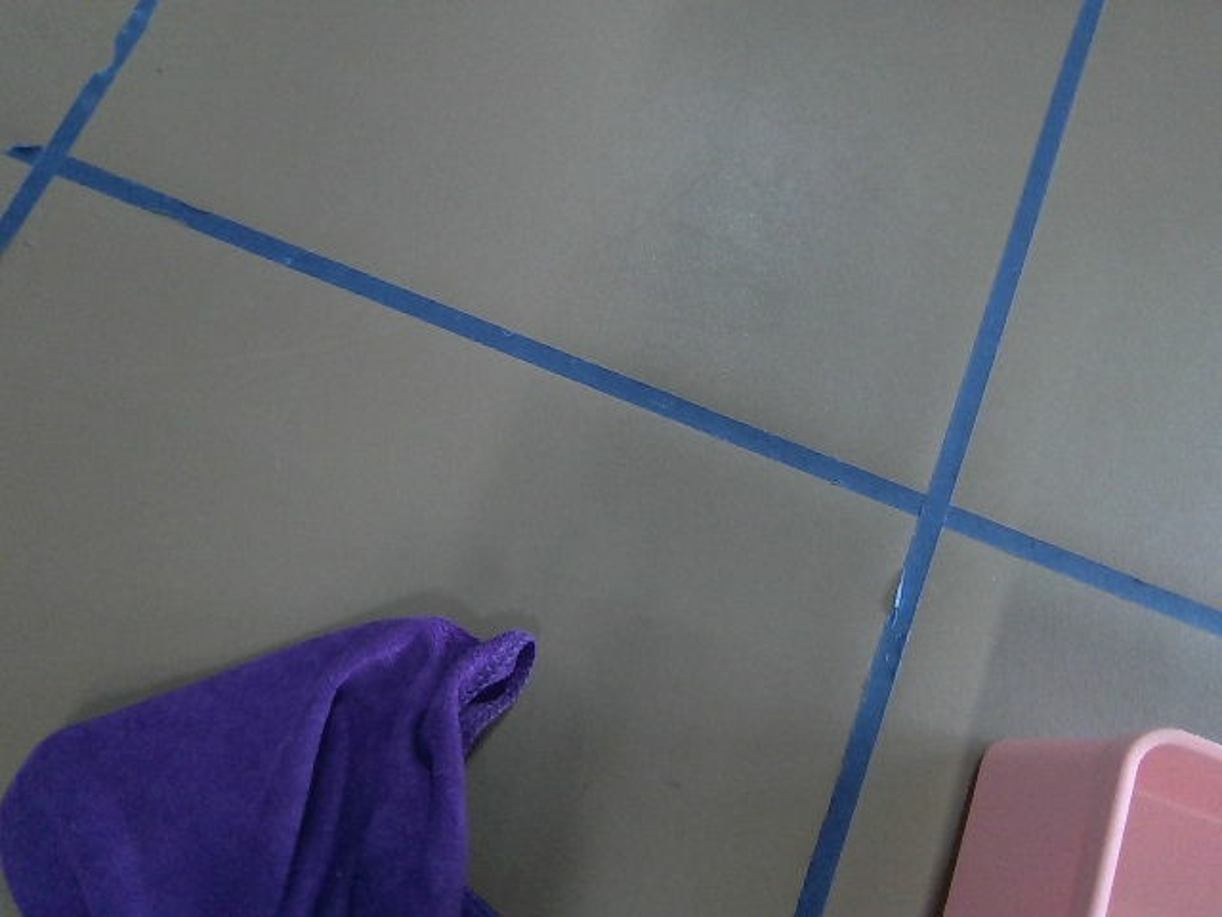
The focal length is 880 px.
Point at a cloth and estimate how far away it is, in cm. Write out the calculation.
Pixel: (291, 784)
Endpoints: (21, 767), (463, 767)
Apparent size = 463 - 21 = 442 px
True size ≈ 15.6 cm
Depth = focal length * true size / apparent size = 880 * 15.6 / 442 = 31.1 cm
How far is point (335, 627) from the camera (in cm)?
33.9
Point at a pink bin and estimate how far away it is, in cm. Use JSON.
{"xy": [1083, 830], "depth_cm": 25.3}
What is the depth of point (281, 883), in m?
0.293
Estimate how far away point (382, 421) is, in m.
0.356
